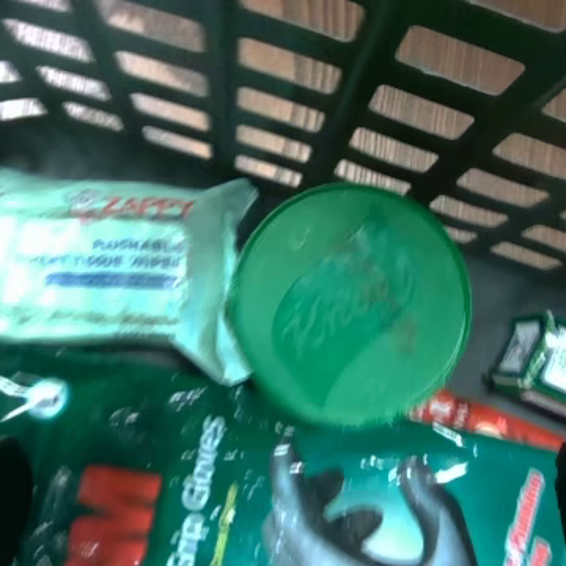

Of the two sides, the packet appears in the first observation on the left.
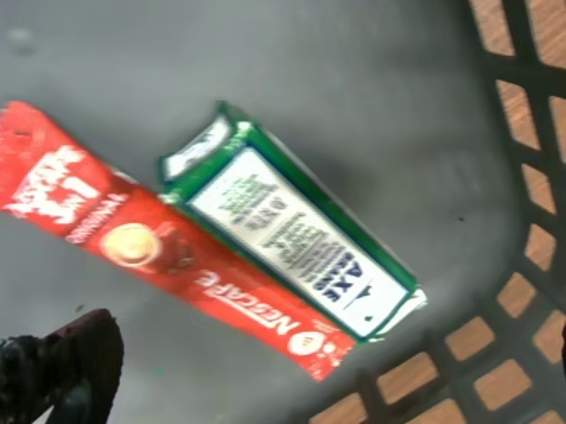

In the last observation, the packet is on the left.
